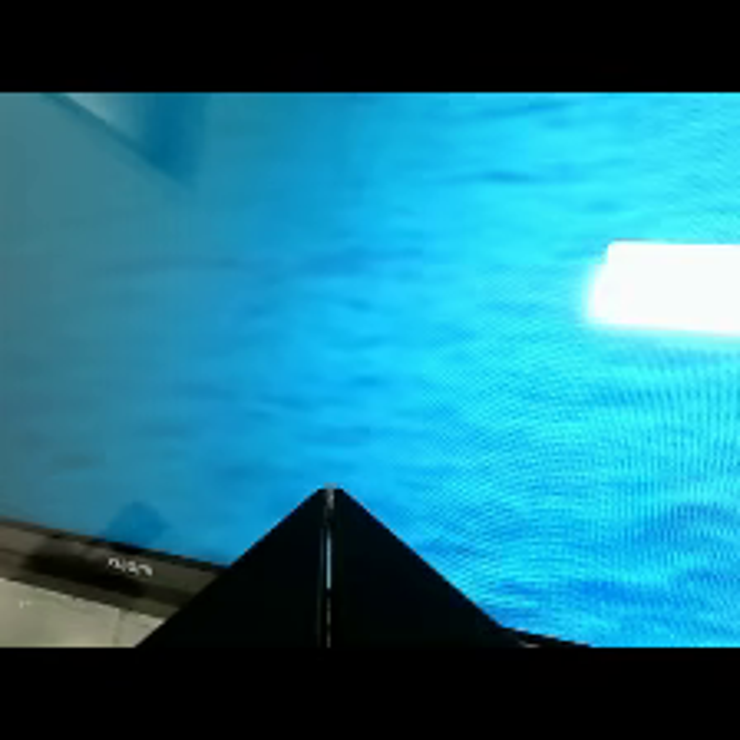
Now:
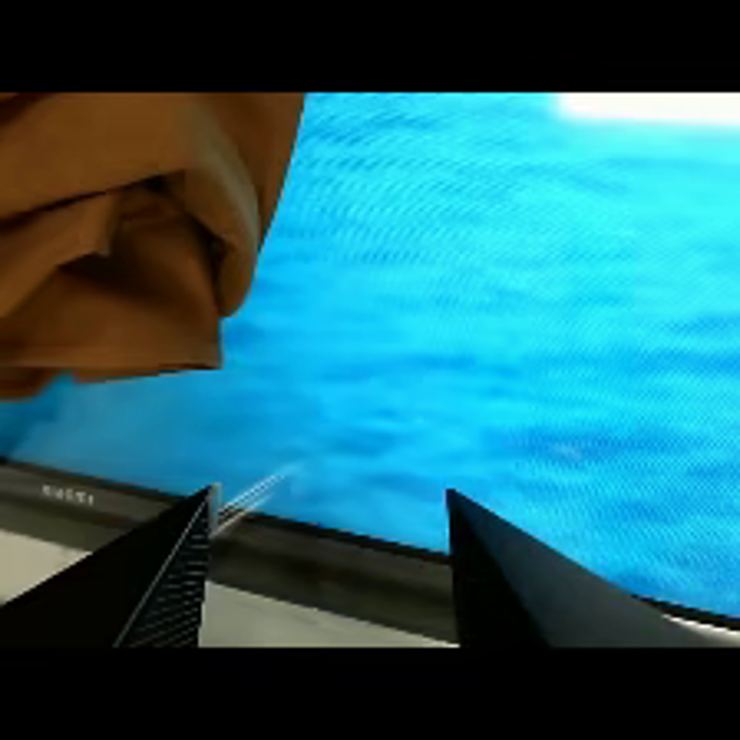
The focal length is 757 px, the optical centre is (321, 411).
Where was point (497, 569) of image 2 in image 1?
on the gripper
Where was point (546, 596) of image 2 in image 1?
on the gripper
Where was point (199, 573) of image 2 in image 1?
on the gripper
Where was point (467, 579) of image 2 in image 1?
on the gripper
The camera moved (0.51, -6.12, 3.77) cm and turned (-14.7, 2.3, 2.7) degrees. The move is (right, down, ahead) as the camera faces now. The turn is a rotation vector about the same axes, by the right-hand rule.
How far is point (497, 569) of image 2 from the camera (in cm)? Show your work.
Same point in image 1: it moves with the camera, so can't triangulate
Estimated depth ≈ 13.1 cm
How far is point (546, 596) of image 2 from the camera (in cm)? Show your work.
Same point in image 1: it moves with the camera, so can't triangulate
Estimated depth ≈ 11.5 cm
